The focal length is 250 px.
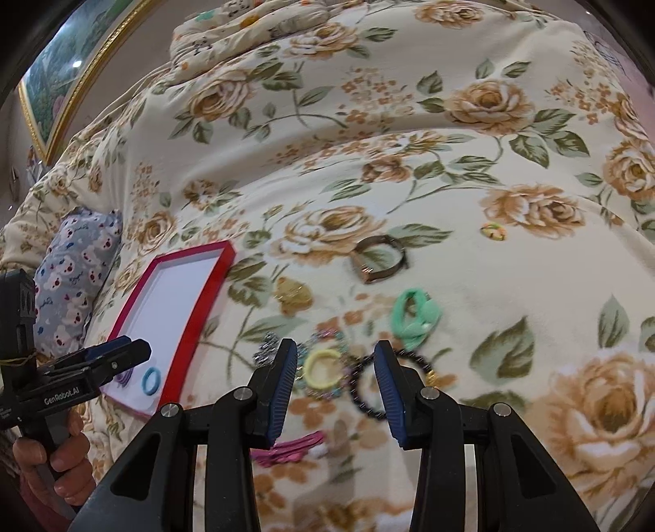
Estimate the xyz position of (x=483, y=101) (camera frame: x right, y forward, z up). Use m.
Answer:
(0.288, 0.324, 0.342)

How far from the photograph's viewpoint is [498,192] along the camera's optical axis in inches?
10.74

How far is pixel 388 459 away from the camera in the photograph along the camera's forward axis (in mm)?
136

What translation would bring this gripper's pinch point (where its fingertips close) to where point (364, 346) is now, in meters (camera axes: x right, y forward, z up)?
(0.026, 0.080, -0.019)

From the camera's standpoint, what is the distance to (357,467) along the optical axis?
138 millimetres

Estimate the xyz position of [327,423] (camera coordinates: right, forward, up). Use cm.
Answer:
(-0.4, 17.3, -11.0)

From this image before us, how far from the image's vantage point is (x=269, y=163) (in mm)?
500

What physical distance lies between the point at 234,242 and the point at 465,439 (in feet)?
1.384

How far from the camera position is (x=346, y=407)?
17.7cm

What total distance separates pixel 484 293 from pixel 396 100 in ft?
1.344

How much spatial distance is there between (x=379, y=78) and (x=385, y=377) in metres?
0.524

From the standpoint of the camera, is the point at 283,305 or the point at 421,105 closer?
the point at 283,305

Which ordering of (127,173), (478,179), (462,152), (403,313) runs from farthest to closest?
(127,173), (462,152), (478,179), (403,313)

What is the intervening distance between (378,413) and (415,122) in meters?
0.480

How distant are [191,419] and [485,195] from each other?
36.4 cm

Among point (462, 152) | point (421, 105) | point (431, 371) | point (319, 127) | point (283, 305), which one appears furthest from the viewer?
point (319, 127)

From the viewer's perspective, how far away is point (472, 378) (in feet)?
0.509

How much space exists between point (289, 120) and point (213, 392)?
19.64 inches

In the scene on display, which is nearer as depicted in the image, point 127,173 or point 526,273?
point 526,273

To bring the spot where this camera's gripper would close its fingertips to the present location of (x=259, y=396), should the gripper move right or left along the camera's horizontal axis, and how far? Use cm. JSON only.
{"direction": "left", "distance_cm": 2.6}

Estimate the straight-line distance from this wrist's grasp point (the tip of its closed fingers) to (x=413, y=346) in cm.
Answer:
8.8

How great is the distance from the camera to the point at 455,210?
0.276 metres

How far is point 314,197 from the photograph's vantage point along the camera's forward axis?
40.2cm

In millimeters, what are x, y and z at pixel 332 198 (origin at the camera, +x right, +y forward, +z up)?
(1, 378, 128)

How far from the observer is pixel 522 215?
23.4 cm

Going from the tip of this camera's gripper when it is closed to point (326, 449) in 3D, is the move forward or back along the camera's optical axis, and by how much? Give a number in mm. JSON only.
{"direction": "forward", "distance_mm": 22}

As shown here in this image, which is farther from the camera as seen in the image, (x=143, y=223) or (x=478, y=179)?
(x=143, y=223)
